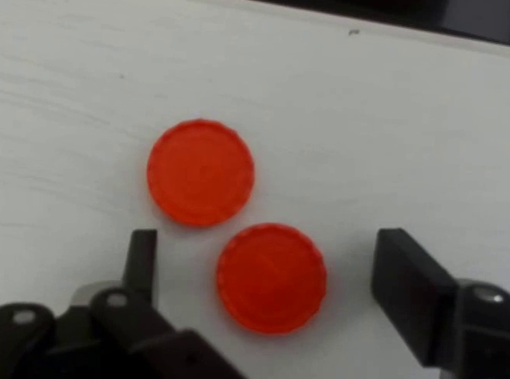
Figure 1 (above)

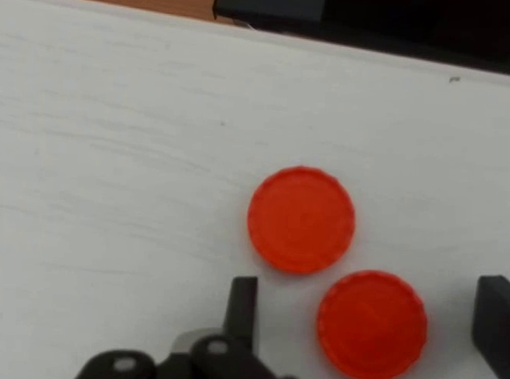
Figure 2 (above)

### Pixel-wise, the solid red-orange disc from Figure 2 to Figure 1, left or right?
left

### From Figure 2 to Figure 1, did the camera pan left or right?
right

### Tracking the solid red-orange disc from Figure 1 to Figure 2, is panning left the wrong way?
yes

